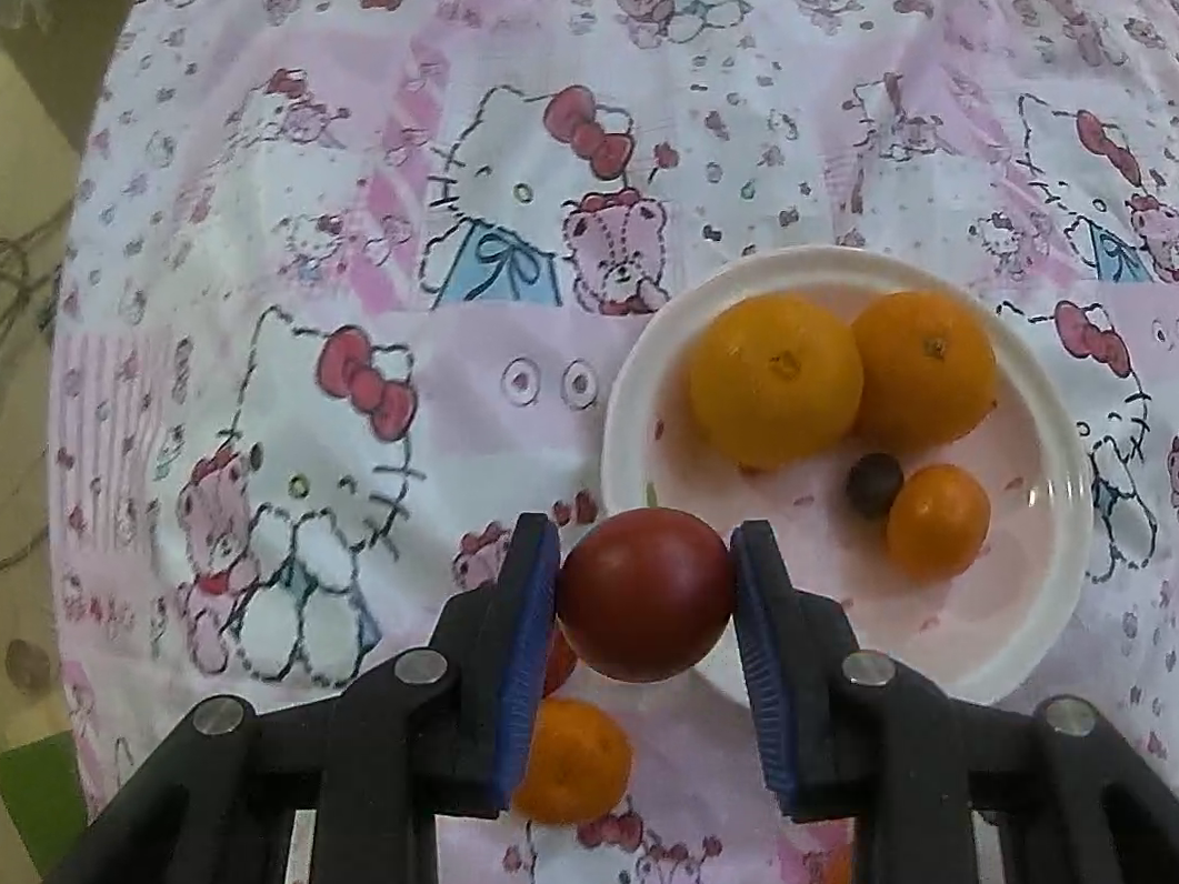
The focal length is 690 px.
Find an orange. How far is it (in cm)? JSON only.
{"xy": [776, 378], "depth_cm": 22.4}
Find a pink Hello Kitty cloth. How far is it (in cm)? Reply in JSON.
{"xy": [553, 31], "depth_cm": 35.1}
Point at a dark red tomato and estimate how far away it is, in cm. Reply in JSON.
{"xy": [646, 593], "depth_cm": 10.8}
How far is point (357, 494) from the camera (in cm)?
22.0
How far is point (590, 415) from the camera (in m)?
0.25
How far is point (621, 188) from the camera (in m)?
0.30
